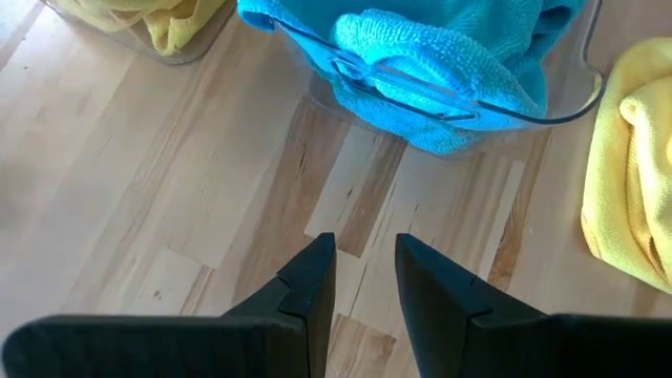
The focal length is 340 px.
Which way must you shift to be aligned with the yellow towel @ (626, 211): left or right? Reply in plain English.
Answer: Measured against the claw, the yellow towel @ (626, 211) lies right.
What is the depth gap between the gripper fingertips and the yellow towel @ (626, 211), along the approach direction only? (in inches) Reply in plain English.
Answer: To be level with the yellow towel @ (626, 211), the gripper must still advance 4.8 inches.
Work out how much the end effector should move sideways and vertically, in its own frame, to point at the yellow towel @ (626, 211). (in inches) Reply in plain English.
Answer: The in-plane displacement from the gripper axis to the yellow towel @ (626, 211) amounts to 7.5 inches right and 1.5 inches down.
